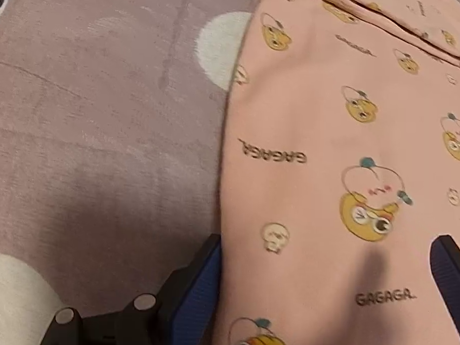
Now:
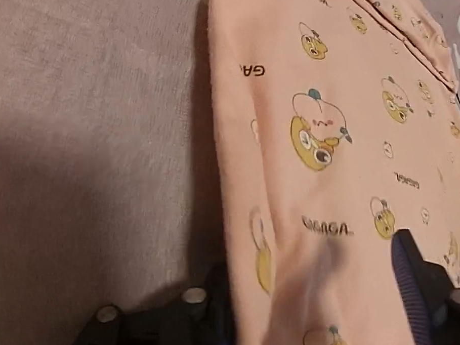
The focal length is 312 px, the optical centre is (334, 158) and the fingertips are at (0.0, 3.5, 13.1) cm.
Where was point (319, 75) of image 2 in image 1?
[370, 140]
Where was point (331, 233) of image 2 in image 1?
[395, 299]
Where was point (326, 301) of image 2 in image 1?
out of view
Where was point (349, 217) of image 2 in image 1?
[413, 281]
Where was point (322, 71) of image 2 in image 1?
[373, 134]
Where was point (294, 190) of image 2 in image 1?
[353, 271]
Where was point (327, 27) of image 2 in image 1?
[374, 81]
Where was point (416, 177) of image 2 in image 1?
out of view
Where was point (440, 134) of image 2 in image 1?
out of view
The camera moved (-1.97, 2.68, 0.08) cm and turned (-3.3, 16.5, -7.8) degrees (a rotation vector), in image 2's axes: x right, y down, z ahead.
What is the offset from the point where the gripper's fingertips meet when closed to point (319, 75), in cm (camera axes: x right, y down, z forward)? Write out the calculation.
Same point in image 1: (370, 140)
Lens distortion: small
Corrected for the turn = (370, 140) rotated by (3.3, -16.5, 7.8) degrees = (283, 121)
Disparity in y = 121 - 75 = 46 px
Pixels from centre = 121 - 158 = -37 px
Depth = (focal length * move down - pixels from centre * move ahead) / disparity = (312 * 2.68 - (-37) * 0.08) / 46 = (836.16 - (-2.96)) / 46 = 839.12 / 46 = 18.2 cm
Right of the camera ≈ -0.9 cm
Down from the camera ≈ -5.0 cm
Offset = (right, down, depth) - fingertips = (-0.9, -5.0, 18.2) - (0.0, 3.5, 13.1) = (-0.9, -8.5, 5.1) cm
Between the fingers? no
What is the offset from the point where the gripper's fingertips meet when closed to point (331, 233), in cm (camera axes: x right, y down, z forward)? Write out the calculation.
Same point in image 1: (395, 299)
Lens distortion: too large to triangulate
Depth ≈ 14.2 cm
Right of the camera = (x - centre x) * depth / focal length = (331 - 334) * 14.2 / 312 = -0.1 cm
Down from the camera = (y - centre y) * depth / focal length = (233 - 158) * 14.2 / 312 = 3.4 cm
Offset = (right, down, depth) - fingertips = (-0.1, 3.4, 14.2) - (0.0, 3.5, 13.1) = (-0.1, -0.1, 1.1) cm
Between the fingers? maybe
